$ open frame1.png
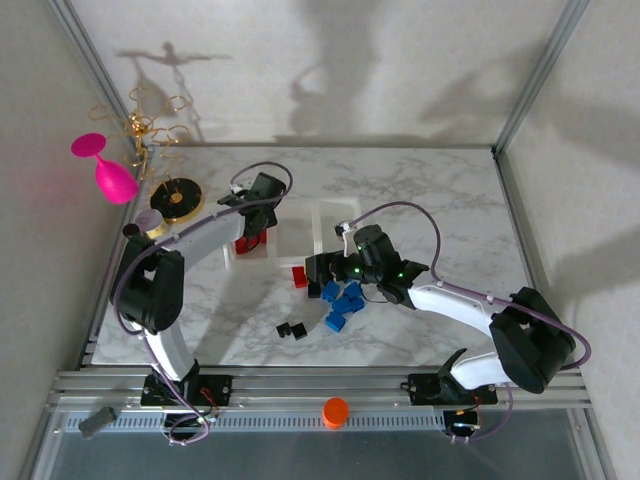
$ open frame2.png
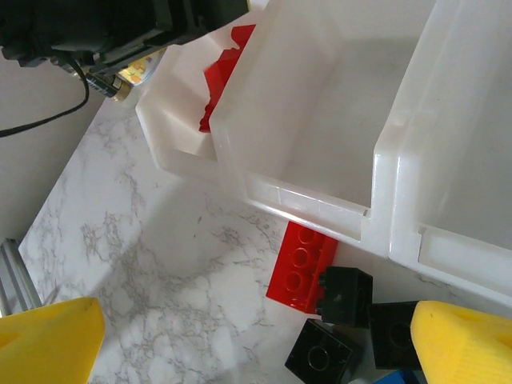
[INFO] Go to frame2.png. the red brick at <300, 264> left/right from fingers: right: 28 millimetres
